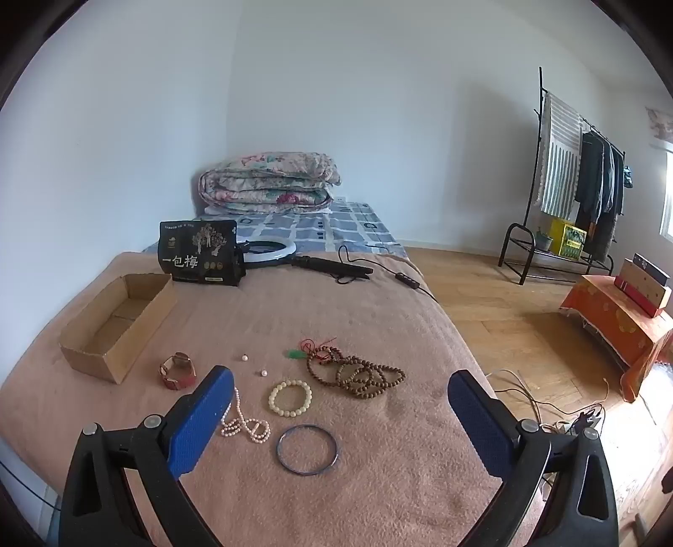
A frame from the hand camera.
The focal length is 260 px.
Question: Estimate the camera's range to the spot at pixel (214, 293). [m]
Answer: ~0.544 metres

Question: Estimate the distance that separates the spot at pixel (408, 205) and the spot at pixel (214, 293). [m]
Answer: ~1.608 metres

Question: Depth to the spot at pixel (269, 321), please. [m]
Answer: ~0.468 metres

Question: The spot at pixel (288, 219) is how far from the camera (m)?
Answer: ~1.192 metres

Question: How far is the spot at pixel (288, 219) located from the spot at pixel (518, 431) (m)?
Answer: ~1.236 metres

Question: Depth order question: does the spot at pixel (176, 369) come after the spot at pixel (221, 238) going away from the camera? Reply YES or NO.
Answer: NO

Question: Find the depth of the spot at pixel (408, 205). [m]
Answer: ~1.784 metres

